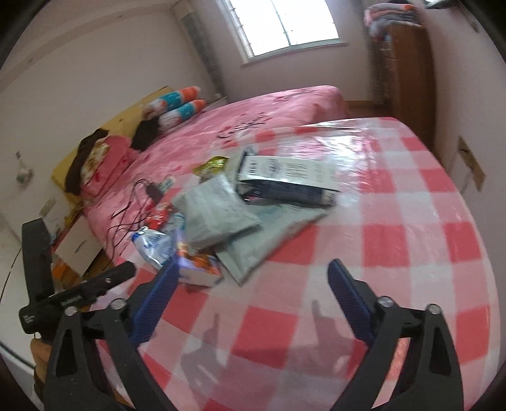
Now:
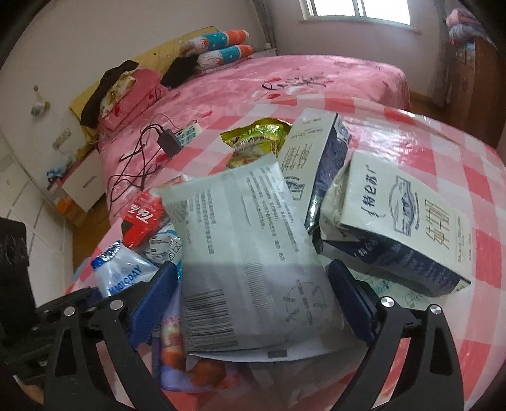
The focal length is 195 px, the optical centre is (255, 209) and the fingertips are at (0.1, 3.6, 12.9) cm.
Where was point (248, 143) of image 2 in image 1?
[206, 171]
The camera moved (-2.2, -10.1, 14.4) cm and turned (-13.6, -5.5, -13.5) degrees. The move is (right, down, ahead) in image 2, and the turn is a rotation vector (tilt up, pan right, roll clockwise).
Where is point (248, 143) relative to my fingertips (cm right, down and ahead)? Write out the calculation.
In image 1: (206, 171)
Lens distortion: small
Without the rotation = (206, 171) rotated by (13.6, 5.5, 13.5) degrees = (239, 112)
Shift in y = 112 - 143 = -31 px
Pixels from centre = 112 - 209 = -97 px
Depth = (focal length × move down - pixels from centre × move ahead) / shift = (195 × (-10.1) - (-97) × 14.4) / (-31) = (-1969.5 - (-1396.8)) / (-31) = -572.7 / (-31) = 18.5 cm
Right of the camera ≈ -0.7 cm
Down from the camera ≈ -6.5 cm
From the fingertips = (right, down, depth) - fingertips = (-0.7, -6.5, 18.5) - (0.1, 3.6, 12.9) = (-0.8, -10.1, 5.6) cm
Would closing now pinch that exact spot? no
